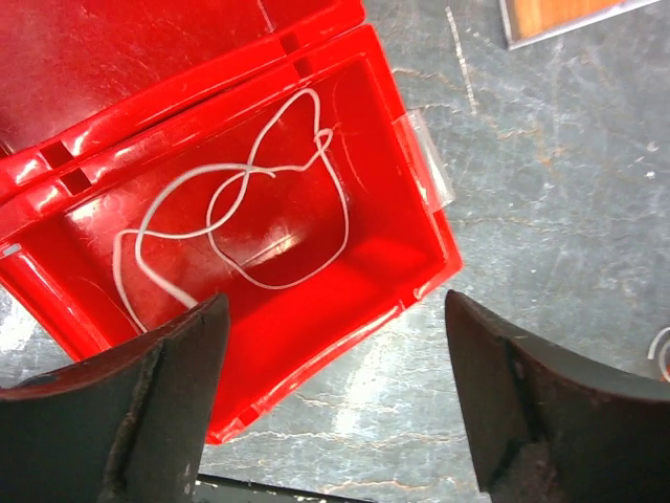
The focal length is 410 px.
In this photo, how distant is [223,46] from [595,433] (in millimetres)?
224

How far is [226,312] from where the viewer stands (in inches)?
5.83

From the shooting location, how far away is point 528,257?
329 mm

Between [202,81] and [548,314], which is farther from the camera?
[548,314]

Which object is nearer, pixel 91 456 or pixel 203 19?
pixel 91 456

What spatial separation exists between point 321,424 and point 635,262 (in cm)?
33.0

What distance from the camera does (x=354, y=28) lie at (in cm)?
15.9

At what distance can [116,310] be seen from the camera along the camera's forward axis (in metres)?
0.202

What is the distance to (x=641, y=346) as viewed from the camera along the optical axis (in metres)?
0.416

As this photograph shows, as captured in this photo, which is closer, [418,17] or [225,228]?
[225,228]

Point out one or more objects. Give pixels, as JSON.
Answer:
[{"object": "single white cable", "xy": [249, 180]}]

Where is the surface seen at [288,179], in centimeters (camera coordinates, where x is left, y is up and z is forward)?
(3.1, 4.2, 23.8)

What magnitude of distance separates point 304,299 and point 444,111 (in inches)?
6.11

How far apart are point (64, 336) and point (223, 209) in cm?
9.7

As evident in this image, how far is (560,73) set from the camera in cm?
30.6

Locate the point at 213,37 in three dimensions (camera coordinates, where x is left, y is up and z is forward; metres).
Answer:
(0.066, 0.110, 0.208)

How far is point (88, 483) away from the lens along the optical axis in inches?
2.71

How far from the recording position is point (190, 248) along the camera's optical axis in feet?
0.737
